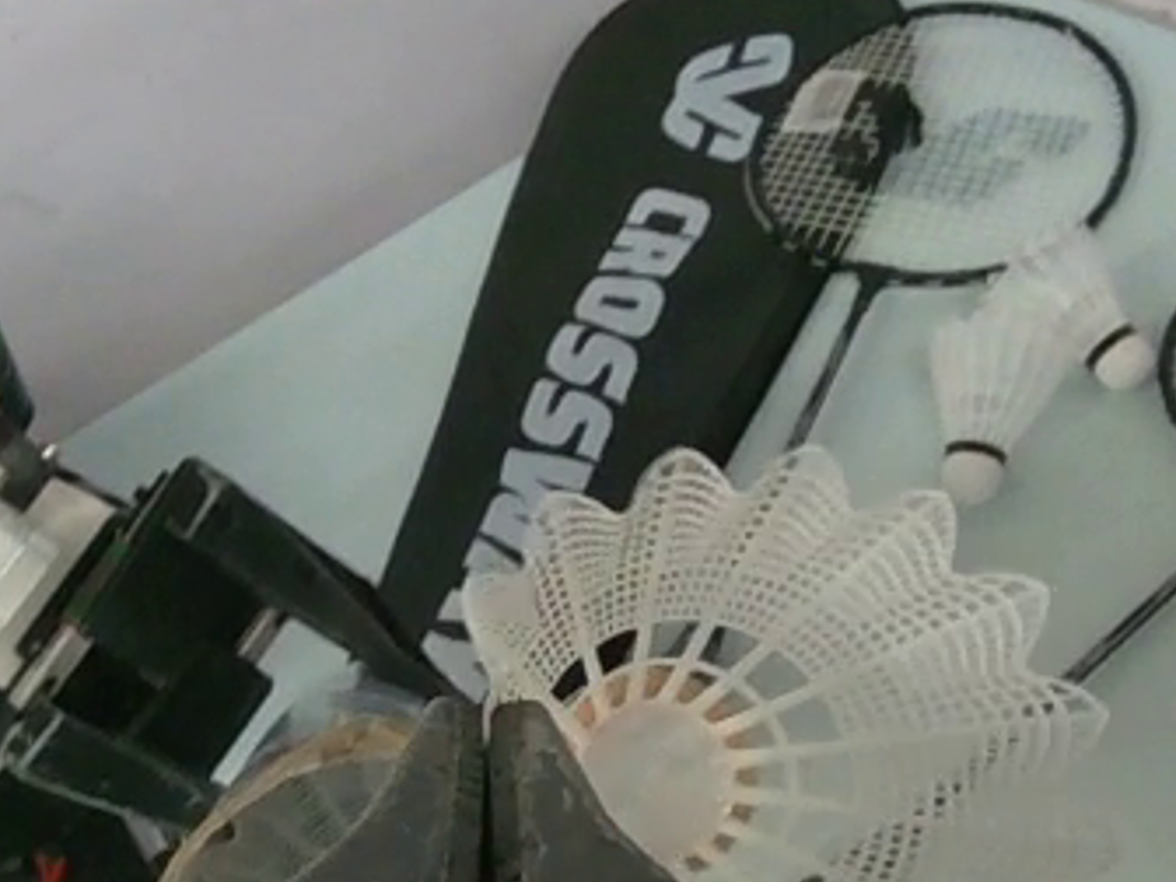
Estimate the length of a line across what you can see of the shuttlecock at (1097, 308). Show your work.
Real size ≈ 7.8 cm
Edges: (1022, 252), (1154, 351)
Size in the image = √((1154 - 1022)² + (351 - 252)²) = 165 px
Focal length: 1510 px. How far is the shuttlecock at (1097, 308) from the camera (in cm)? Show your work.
Distance from the camera = focal length × real size / size in the image = 1510 × 7.8 / 165 = 71.4 cm
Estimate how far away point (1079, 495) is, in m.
0.654
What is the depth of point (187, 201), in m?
0.920
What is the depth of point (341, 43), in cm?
91.6
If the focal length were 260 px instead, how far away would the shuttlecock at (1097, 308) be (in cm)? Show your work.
Distance from the camera = focal length × real size / size in the image = 260 × 7.8 / 165 = 12.3 cm
